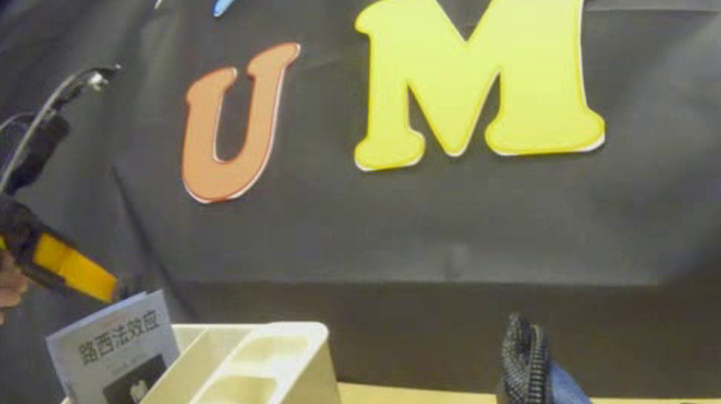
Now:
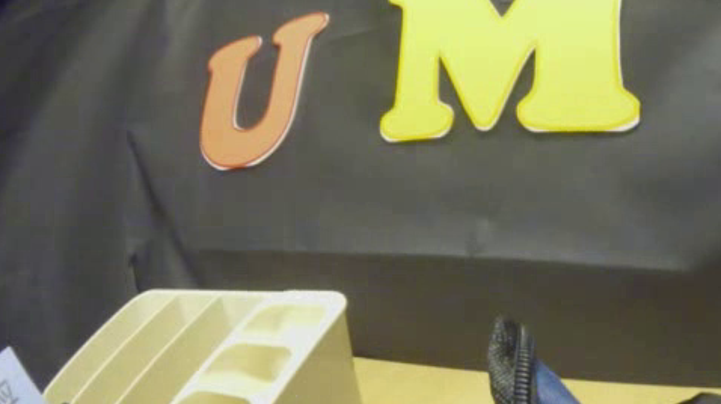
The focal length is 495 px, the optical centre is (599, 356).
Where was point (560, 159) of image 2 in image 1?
[530, 181]
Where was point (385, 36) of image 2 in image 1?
[354, 65]
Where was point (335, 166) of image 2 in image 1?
[313, 196]
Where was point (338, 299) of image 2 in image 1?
[320, 329]
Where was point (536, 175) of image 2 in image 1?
[508, 198]
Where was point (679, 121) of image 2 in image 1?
[644, 137]
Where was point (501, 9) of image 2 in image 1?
[465, 34]
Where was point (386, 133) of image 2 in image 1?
[361, 162]
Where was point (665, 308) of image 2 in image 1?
[641, 322]
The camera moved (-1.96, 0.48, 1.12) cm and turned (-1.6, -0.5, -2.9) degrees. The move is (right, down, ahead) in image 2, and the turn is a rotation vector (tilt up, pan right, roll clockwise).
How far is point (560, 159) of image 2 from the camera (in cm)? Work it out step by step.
In image 1: (530, 181)
Lens distortion: too large to triangulate
Depth ≈ 53.2 cm
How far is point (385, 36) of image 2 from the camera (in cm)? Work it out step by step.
In image 1: (354, 65)
Lens distortion: too large to triangulate
Depth ≈ 50.7 cm
